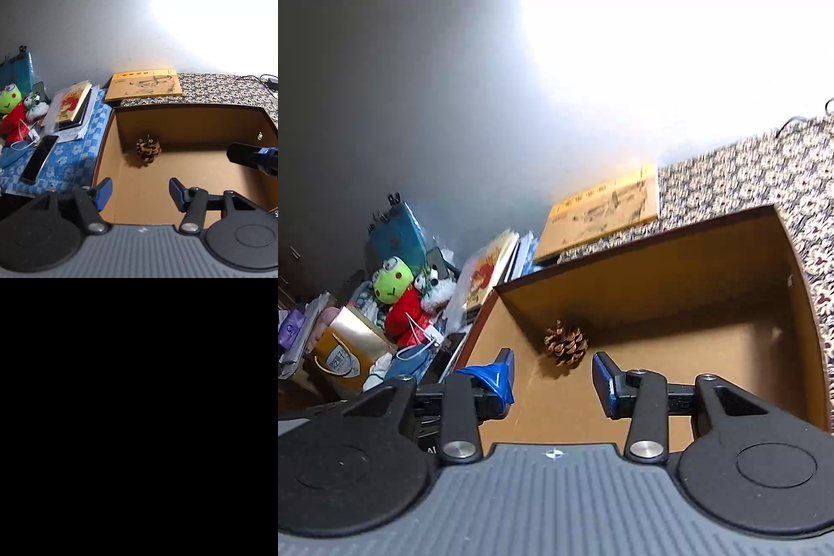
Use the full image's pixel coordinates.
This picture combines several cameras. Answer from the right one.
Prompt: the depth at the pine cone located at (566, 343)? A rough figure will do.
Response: Roughly 354 mm

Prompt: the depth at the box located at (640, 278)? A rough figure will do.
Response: Roughly 299 mm

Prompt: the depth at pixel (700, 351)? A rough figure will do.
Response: Roughly 281 mm

